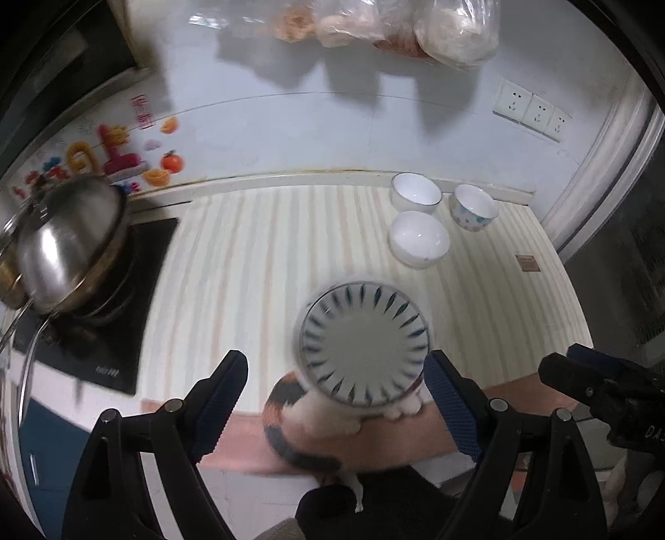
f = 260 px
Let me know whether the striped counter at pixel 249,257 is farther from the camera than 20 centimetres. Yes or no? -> Yes
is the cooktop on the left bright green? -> no, it's black
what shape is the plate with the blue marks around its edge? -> round
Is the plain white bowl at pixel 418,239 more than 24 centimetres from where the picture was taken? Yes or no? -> Yes
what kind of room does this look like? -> a kitchen
